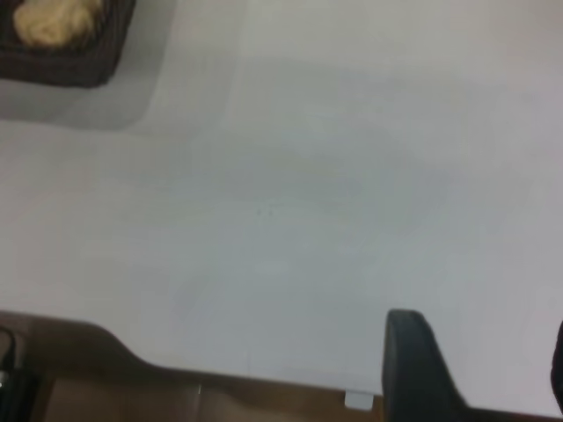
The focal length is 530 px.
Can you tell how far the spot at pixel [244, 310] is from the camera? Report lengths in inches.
16.0 inches

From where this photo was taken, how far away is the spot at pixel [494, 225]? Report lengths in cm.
43.2 centimeters

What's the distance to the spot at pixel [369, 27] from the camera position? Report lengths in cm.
49.4 centimeters

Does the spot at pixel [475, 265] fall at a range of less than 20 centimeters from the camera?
no

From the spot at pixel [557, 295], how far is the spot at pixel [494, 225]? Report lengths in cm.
6.9 centimeters

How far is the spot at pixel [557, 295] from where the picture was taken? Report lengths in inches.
16.3 inches

